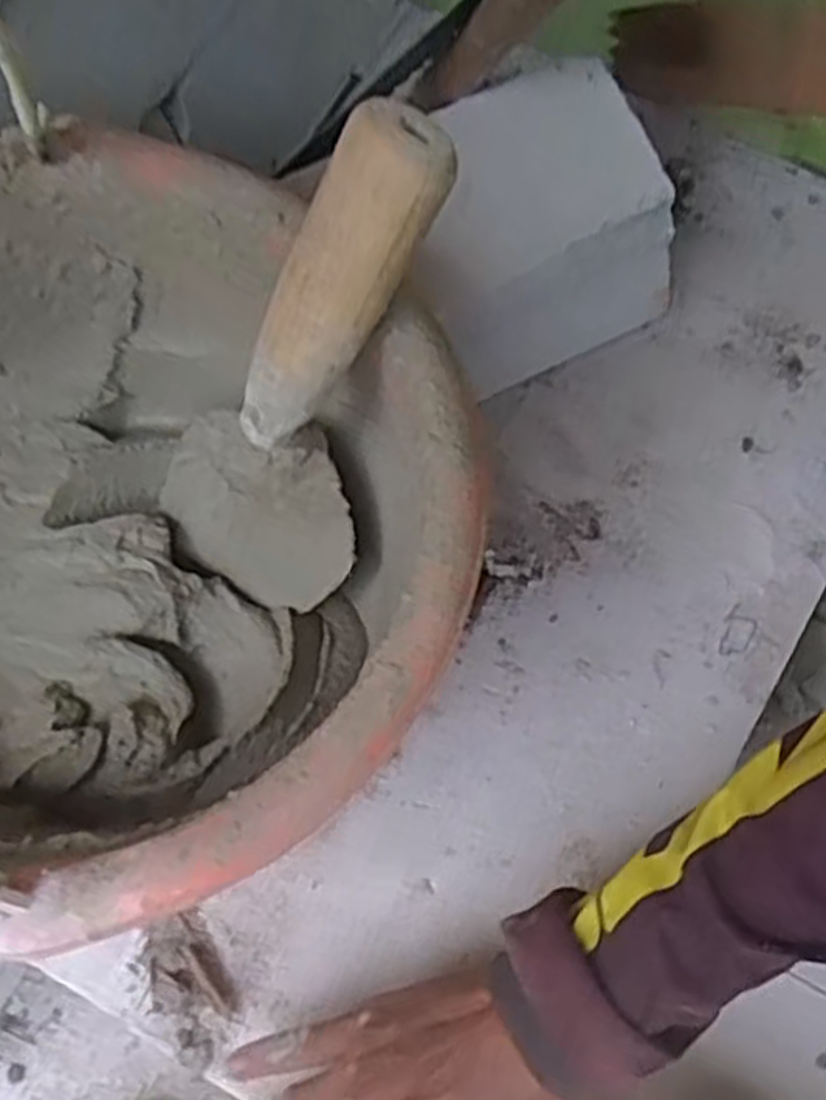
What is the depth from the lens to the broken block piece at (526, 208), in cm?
50.6
